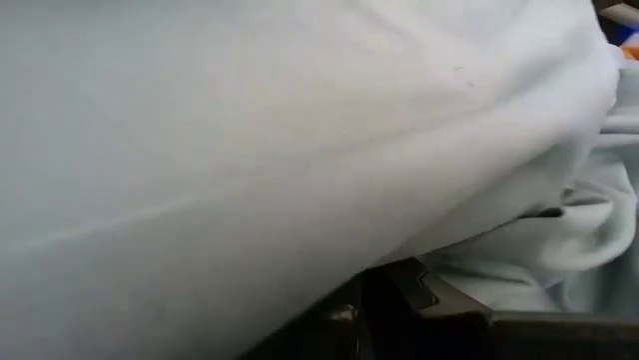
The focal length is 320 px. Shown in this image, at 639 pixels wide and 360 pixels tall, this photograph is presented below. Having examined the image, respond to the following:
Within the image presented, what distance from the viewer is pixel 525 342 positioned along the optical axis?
0.035 meters

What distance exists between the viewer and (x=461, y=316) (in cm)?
4.0

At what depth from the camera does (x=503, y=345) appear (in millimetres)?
35

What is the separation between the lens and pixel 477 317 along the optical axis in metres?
0.036

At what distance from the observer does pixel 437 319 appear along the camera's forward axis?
0.047 meters

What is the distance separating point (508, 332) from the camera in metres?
0.034

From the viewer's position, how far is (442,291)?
6.2cm

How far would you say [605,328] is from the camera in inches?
1.32
